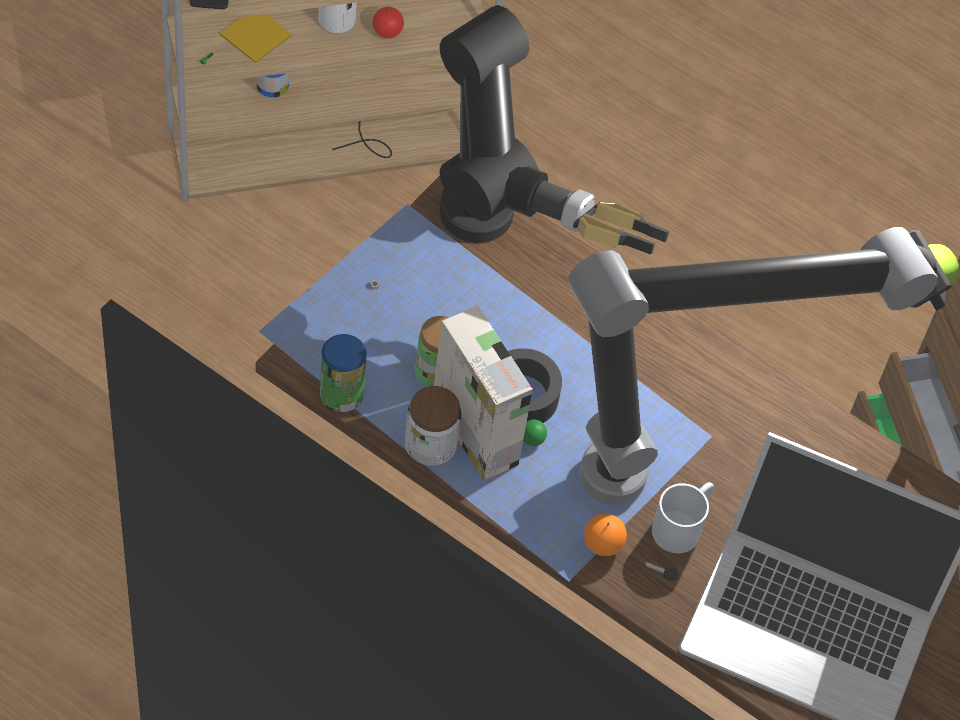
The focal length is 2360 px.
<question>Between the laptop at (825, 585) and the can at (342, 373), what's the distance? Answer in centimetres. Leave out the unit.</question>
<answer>77</answer>
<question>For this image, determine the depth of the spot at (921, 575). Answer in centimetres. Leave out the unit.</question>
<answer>340</answer>
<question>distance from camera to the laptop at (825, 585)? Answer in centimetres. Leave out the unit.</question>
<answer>345</answer>
